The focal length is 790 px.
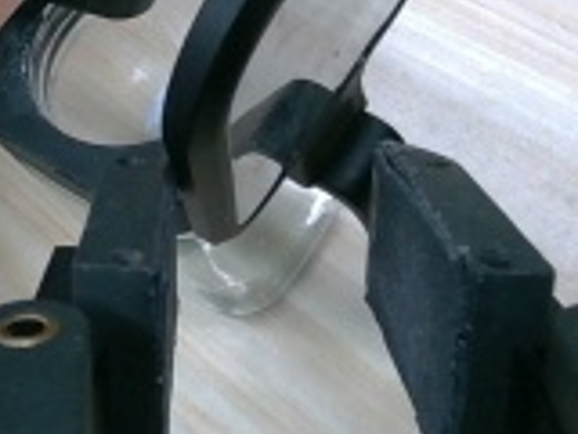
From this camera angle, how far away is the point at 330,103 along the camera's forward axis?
0.488 ft

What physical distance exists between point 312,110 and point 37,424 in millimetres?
89

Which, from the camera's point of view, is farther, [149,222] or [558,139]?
[558,139]

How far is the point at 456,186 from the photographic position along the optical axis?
93mm

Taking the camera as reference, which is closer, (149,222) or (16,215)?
(149,222)

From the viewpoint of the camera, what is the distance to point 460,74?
25.2 centimetres

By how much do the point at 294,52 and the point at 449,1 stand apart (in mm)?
178

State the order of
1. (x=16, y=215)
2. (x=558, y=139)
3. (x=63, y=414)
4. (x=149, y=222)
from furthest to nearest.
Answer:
(x=16, y=215)
(x=558, y=139)
(x=149, y=222)
(x=63, y=414)

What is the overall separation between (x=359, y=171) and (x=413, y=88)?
0.094 meters

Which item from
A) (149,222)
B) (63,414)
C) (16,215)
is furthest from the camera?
(16,215)

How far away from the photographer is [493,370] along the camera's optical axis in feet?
0.257

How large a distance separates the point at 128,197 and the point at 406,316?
0.116ft

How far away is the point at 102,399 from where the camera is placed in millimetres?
74

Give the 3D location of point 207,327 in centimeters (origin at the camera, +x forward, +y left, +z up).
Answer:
(23.3, 2.5, -3.2)

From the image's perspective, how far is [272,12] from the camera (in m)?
0.087

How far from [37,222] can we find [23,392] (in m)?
0.208

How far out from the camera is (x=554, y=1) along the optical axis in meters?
0.255

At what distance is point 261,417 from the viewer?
0.221 metres

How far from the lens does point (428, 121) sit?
247mm

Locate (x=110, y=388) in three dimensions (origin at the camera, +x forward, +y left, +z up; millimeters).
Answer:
(76, 17, -16)

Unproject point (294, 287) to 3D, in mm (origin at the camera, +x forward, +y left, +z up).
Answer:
(233, -1, -20)
